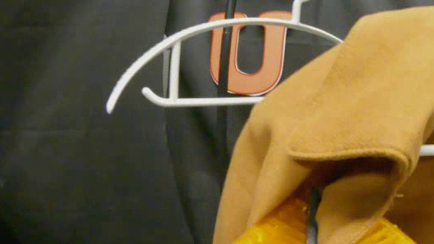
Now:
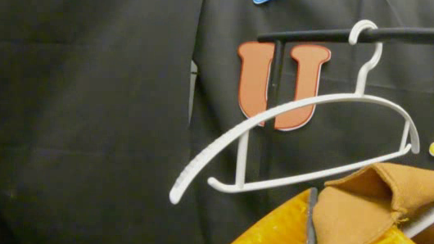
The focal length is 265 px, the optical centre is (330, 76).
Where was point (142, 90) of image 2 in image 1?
[118, 65]
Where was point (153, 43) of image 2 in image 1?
[128, 20]
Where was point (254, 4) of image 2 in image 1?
out of view
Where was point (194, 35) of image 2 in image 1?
[166, 12]
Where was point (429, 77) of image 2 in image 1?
hidden
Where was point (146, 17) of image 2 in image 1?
out of view
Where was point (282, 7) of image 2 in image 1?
out of view
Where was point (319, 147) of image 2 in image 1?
hidden
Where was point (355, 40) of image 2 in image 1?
out of view
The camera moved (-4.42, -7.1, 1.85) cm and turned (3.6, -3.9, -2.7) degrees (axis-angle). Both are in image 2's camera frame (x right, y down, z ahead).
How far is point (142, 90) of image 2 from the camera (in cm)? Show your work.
Same point in image 1: (118, 65)
Lens distortion: too large to triangulate
Depth ≈ 61.3 cm
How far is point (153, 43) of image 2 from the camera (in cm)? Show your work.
Same point in image 1: (128, 20)
Lens distortion: too large to triangulate
Depth ≈ 63.8 cm
